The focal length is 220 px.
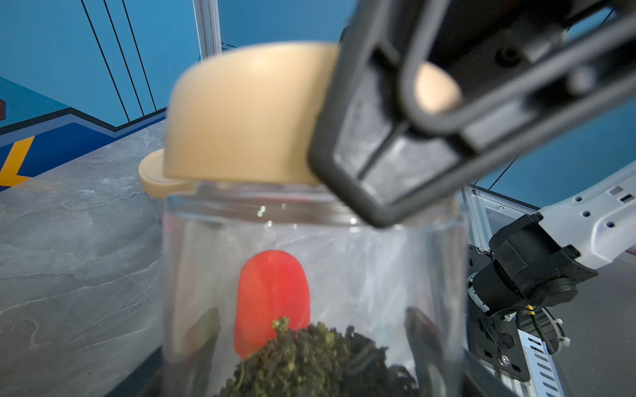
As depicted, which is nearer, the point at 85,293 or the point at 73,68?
the point at 85,293

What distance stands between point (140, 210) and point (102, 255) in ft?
0.270

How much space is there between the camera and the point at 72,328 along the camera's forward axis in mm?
249

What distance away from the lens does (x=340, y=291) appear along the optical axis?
0.079m

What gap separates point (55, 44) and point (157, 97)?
7.64 inches

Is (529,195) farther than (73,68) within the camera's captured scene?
Yes

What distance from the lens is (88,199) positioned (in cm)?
37.0

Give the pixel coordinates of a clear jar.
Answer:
(310, 248)

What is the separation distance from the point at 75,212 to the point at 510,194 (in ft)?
2.924

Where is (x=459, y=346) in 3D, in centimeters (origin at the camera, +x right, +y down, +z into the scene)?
(4.7, 4.5, 7.0)

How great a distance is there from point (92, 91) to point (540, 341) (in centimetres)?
86.6

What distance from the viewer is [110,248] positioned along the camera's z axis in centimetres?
31.9

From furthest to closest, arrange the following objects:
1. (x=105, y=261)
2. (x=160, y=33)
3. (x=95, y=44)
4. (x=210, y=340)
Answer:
(x=160, y=33) > (x=95, y=44) > (x=105, y=261) > (x=210, y=340)

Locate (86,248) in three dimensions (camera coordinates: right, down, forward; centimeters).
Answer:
(-31.8, 7.1, 31.4)

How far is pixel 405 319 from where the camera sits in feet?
0.260

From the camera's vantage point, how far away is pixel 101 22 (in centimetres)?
40.8

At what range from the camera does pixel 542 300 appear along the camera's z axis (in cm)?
25.9

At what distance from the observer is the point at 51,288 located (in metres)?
0.273
